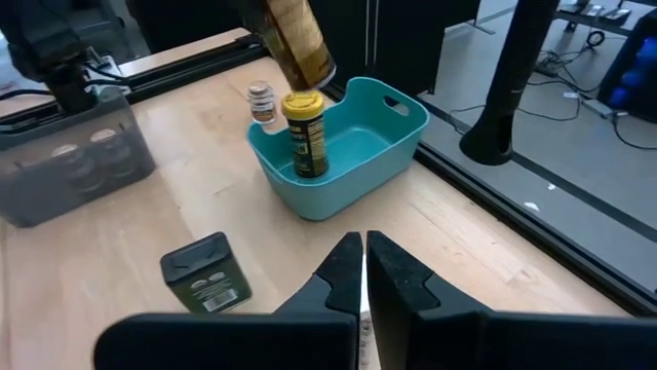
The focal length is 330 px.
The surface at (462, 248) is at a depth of 14.3 in.
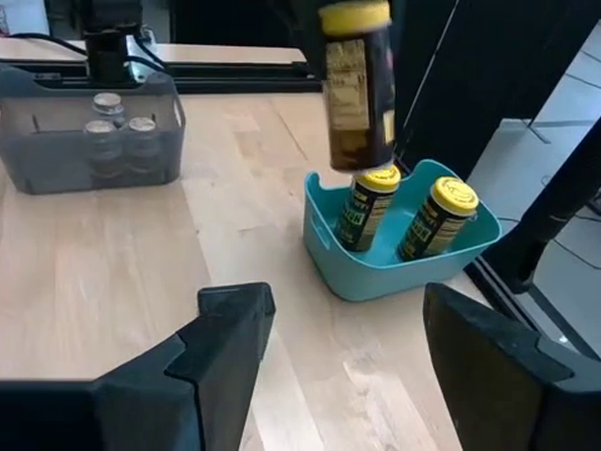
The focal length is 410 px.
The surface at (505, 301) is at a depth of 17.9 in.
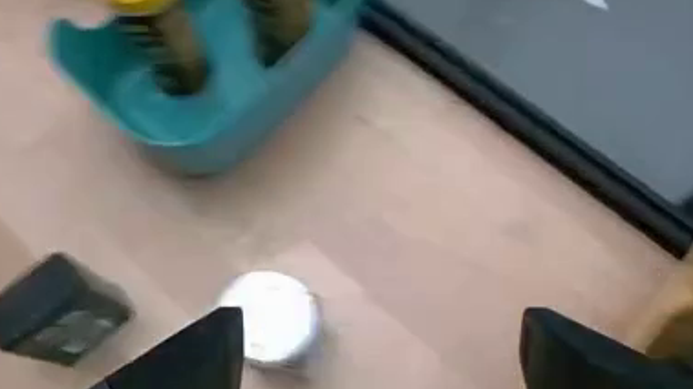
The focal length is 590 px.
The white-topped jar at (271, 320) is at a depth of 11.1 in.
